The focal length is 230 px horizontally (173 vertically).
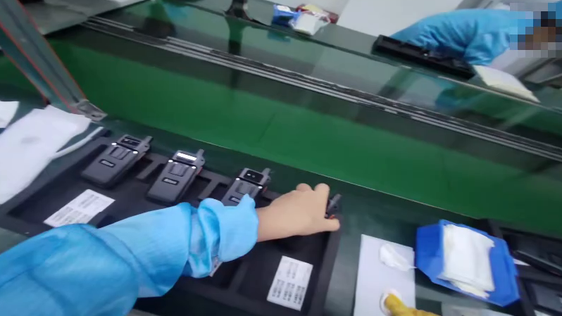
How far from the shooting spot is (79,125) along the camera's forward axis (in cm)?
43.3

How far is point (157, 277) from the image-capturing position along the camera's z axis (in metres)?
0.204

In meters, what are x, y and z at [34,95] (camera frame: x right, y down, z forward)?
(-0.495, -0.167, 0.436)

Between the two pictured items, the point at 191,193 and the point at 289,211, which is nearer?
the point at 289,211

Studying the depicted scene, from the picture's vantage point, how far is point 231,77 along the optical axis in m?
1.395

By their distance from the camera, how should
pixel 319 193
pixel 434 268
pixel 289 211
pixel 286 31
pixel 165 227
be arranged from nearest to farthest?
pixel 165 227 → pixel 289 211 → pixel 319 193 → pixel 434 268 → pixel 286 31

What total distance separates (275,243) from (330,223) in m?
0.102

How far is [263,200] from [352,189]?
21.7 centimetres

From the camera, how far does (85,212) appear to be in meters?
0.332

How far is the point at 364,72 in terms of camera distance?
1.893m

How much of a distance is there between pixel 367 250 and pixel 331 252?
0.306 feet

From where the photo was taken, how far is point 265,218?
0.894 ft

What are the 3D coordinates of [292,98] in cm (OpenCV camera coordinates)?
(9.5, -69.5, 207.6)

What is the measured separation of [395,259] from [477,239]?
153mm

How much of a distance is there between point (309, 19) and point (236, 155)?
1.059m

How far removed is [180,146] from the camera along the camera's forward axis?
0.454 m

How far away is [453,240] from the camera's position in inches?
15.57

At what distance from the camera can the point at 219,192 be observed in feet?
1.253

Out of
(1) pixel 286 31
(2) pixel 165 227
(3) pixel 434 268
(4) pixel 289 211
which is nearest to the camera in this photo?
(2) pixel 165 227

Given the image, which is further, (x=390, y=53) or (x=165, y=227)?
(x=390, y=53)

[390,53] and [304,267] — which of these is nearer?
[304,267]

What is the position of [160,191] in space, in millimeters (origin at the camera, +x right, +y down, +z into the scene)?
(-197, 72, 354)

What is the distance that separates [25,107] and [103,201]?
1.067 feet
